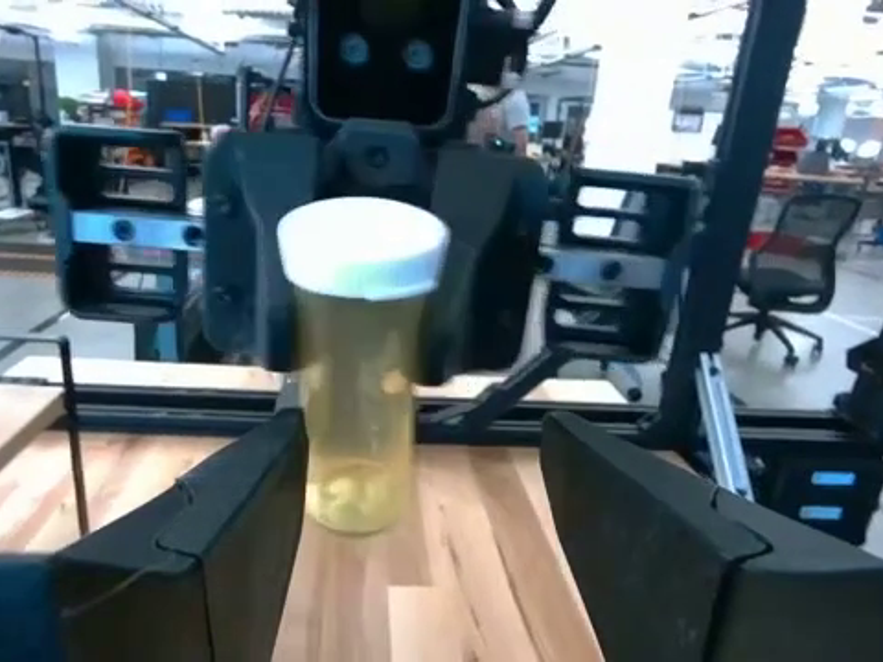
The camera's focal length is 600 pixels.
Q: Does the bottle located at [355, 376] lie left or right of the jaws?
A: left
